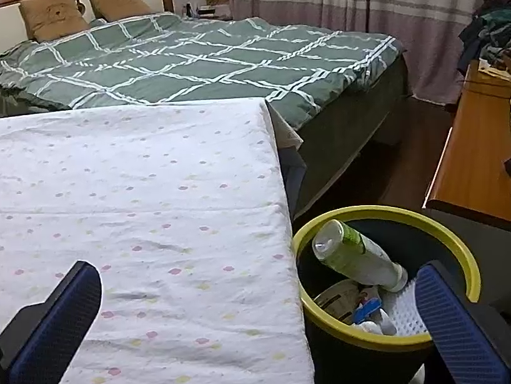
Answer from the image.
9 cm: is the small bottle seen at (x=342, y=247) wider than that? (Y/N)
N

In this picture, how far from the camera is the green patterned quilt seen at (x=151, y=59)? No need to be exact. Reply in plain English.
That's 185 cm.

The small bottle seen at (x=342, y=247) or the yellow-rimmed dark bin: which one is nearer the camera? Reply in plain English.
The yellow-rimmed dark bin is nearer.

how far the yellow-rimmed dark bin seen at (x=362, y=372) from the small bottle seen at (x=342, y=247)
No need to be exact. Reply in plain English.
About 15 cm, straight-line.

